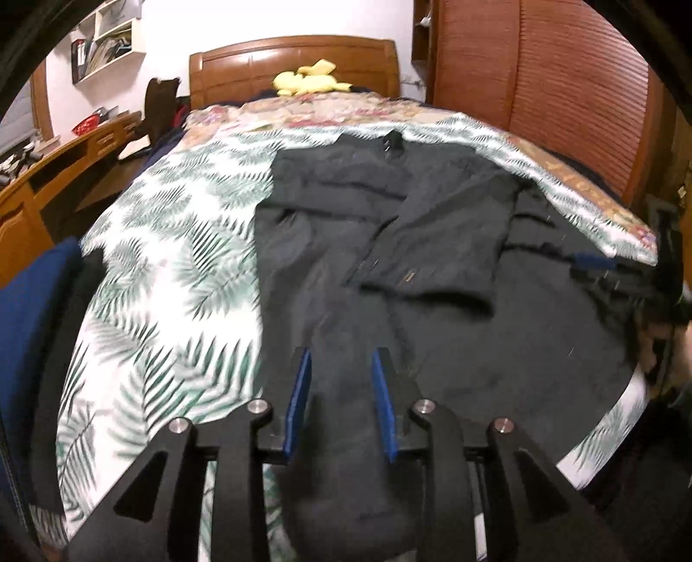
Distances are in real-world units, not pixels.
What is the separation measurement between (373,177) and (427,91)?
1590mm

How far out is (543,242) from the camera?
266mm

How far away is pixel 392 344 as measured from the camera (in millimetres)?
184

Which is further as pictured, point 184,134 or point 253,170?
point 184,134

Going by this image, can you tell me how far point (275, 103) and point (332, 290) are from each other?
1445 mm

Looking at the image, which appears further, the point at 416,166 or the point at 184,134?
the point at 184,134

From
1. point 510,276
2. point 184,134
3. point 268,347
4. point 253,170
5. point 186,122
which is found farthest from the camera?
point 186,122

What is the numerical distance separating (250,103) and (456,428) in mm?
1673

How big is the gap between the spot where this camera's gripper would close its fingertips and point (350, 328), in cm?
6.8

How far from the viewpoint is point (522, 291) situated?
22.5cm

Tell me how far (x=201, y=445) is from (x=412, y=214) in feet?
0.943

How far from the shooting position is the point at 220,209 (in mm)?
359

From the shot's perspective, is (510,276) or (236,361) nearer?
(236,361)

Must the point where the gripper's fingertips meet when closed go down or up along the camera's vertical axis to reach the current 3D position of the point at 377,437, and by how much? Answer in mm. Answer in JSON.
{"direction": "down", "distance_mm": 46}

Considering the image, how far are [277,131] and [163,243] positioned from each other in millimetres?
642

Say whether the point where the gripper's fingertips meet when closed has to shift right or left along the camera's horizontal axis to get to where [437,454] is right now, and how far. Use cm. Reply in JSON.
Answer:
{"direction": "right", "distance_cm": 2.5}

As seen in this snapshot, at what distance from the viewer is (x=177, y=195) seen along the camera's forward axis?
16.47 inches

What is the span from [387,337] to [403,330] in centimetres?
1.5

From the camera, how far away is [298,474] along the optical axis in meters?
0.109

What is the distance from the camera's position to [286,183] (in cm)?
37.5

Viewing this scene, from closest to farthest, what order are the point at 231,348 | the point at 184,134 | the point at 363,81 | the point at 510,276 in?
the point at 231,348 < the point at 510,276 < the point at 184,134 < the point at 363,81

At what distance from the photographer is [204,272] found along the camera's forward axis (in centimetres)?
26.6

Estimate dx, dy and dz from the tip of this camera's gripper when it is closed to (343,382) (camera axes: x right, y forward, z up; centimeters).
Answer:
(0.0, 2.5, -2.4)

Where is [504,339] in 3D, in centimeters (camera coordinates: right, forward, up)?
(12.4, 17.4, -4.0)

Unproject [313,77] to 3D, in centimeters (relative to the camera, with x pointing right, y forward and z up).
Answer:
(-18.6, 126.6, 130.9)

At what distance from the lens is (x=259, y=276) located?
0.806ft

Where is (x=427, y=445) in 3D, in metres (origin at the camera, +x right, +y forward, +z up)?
(0.024, 0.064, -0.045)
